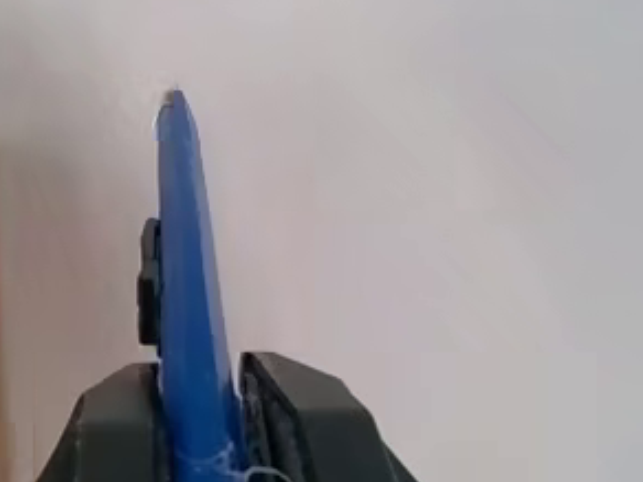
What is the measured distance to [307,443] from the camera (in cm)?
7.3

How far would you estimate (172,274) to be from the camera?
97 mm

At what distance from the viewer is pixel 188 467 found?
0.234ft

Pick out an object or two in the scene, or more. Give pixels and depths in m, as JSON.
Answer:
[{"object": "cutter", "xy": [192, 285], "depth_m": 0.095}]

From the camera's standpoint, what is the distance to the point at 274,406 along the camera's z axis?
81 mm

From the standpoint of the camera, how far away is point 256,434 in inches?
3.16

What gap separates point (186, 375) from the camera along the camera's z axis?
82 mm
